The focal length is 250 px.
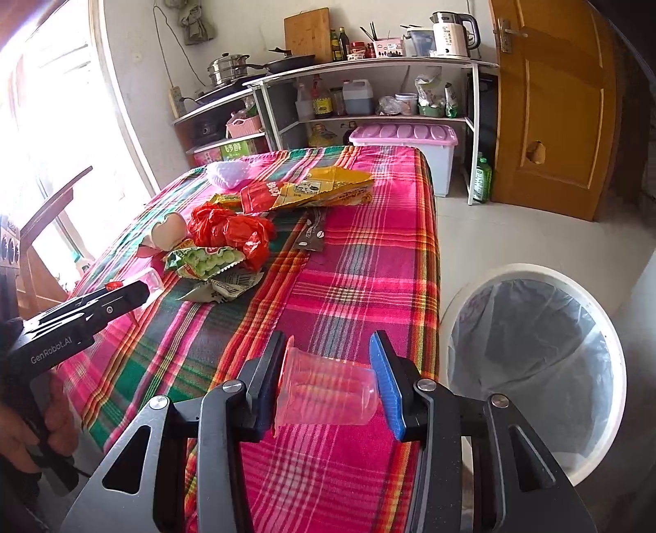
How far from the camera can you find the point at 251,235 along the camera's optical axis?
8.67 inches

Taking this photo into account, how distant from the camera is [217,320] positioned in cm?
19.7

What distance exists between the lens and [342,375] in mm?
96

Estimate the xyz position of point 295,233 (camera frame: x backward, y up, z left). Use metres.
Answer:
(-0.264, 0.046, 0.033)

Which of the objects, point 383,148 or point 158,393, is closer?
point 158,393

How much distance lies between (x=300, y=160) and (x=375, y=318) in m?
0.37

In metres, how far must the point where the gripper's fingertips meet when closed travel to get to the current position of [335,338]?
0.04

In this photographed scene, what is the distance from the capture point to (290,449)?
0.12 metres

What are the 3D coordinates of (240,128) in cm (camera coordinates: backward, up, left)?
(-116.6, 81.3, 47.6)

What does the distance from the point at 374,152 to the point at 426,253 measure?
270 millimetres

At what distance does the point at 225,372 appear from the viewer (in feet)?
0.53

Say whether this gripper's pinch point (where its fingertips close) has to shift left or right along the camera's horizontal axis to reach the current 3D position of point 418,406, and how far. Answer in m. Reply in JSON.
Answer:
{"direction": "right", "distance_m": 0.029}

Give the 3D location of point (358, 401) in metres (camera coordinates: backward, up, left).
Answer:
(-0.091, -0.050, -0.013)

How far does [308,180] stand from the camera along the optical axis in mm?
294

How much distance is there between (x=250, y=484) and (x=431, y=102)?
58.43 inches

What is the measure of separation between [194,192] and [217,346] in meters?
0.39

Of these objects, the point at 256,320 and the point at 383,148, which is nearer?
the point at 256,320

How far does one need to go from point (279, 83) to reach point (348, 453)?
1560 mm

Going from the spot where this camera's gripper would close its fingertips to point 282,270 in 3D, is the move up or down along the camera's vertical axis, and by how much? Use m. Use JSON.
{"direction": "up", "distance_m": 0.041}

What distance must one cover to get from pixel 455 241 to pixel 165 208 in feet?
3.32

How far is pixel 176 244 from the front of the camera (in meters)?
0.26

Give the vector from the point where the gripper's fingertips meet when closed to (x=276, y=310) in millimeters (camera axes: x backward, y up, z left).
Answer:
(-64, 9, 40)

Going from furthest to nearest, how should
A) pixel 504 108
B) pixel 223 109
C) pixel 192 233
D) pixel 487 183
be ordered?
1. pixel 223 109
2. pixel 487 183
3. pixel 504 108
4. pixel 192 233

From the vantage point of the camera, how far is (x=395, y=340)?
158 mm

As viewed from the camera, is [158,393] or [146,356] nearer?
[158,393]

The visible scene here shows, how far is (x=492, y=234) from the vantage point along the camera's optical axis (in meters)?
0.94

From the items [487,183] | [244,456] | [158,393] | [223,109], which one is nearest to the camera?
[244,456]
